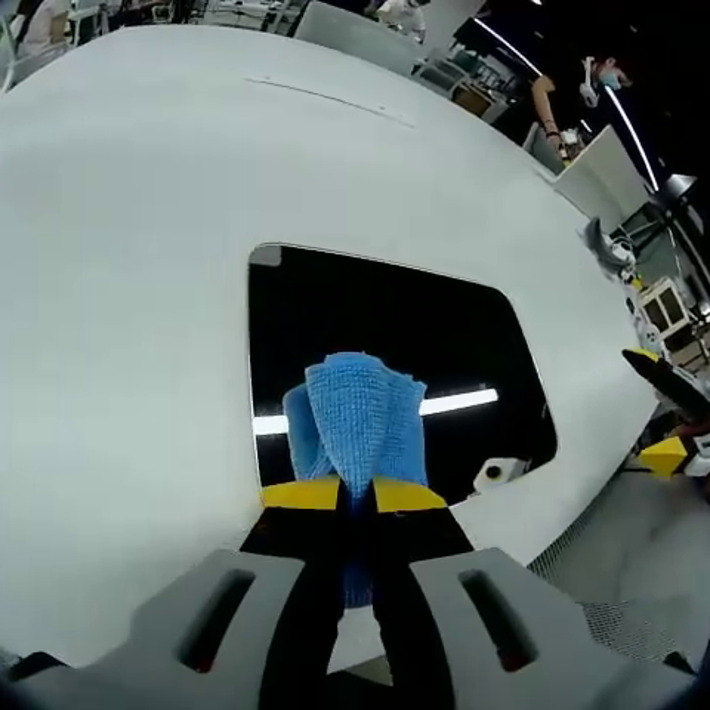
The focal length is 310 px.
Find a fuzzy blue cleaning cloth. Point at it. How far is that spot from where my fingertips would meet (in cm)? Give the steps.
Where the fingertips would meet: at (343, 470), depth ~ 12.4 cm
Fuzzy blue cleaning cloth: at (355, 425), depth ~ 12.6 cm
Ahead = object depth - fingertip depth = 12.6 - 12.4 = 0.2 cm
Right of the fingertips ~ 0.5 cm
Down from the fingertips ~ -1.9 cm
Distance = sqrt(ahead**2 + right**2 + down**2) = sqrt(0.2**2 + 0.5**2 + (-1.9)**2) = 2.0 cm
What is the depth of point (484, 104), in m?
2.714
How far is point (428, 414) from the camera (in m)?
0.172
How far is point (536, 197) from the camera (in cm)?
58.9
